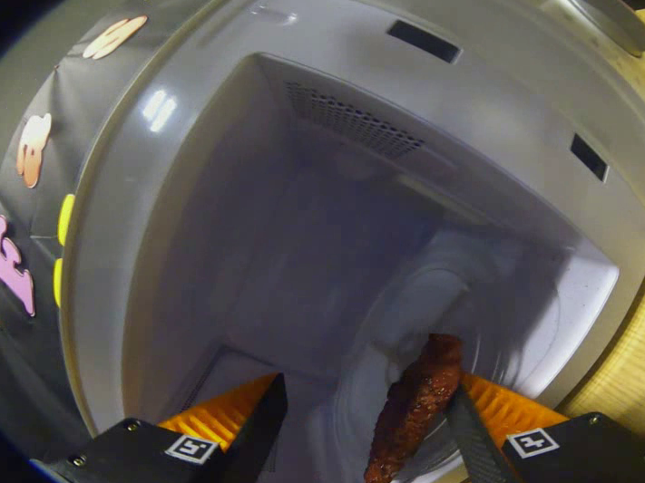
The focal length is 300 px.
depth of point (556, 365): 8.2 cm
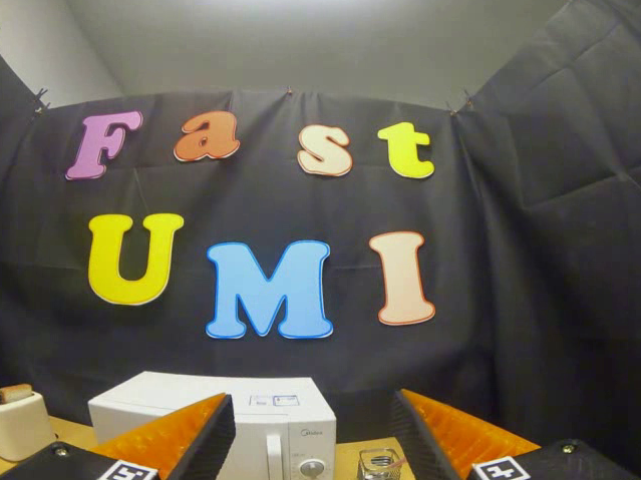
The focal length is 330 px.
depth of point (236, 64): 208.1 cm
